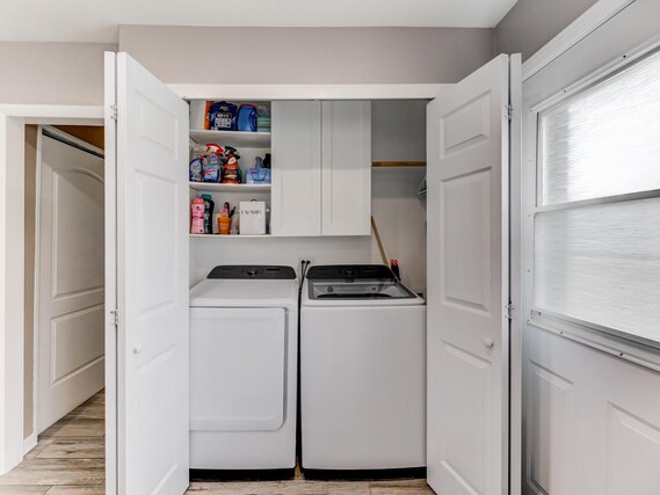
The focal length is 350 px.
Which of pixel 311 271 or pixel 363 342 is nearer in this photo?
pixel 363 342

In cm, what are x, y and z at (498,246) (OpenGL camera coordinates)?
(64, 0, -139)

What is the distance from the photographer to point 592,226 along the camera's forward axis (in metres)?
1.31

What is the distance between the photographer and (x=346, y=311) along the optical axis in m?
1.88

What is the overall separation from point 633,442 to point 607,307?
41 cm

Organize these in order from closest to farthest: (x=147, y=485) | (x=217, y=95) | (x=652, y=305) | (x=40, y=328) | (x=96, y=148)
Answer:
(x=652, y=305), (x=147, y=485), (x=217, y=95), (x=40, y=328), (x=96, y=148)

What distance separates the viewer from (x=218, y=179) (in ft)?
7.50

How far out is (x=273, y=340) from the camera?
6.12 feet

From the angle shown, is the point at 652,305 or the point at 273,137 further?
the point at 273,137

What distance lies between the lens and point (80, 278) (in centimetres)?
261

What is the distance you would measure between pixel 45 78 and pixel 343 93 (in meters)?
1.67

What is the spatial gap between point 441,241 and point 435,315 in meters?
0.38

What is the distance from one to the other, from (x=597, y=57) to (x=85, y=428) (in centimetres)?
338

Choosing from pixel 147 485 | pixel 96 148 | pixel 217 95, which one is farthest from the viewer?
pixel 96 148

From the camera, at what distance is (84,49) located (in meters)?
1.92

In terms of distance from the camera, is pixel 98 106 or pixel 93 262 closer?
pixel 98 106

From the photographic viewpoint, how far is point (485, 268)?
4.79 ft

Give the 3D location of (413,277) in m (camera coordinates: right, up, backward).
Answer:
(0.61, -0.22, -2.62)

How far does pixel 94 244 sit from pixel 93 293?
0.40 meters

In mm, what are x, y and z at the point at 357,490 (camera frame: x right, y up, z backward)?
(141, -1261, -1839)

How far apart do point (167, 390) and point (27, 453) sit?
4.35 feet

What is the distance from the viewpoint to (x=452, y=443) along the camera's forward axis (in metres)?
1.68

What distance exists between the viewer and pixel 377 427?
190 centimetres
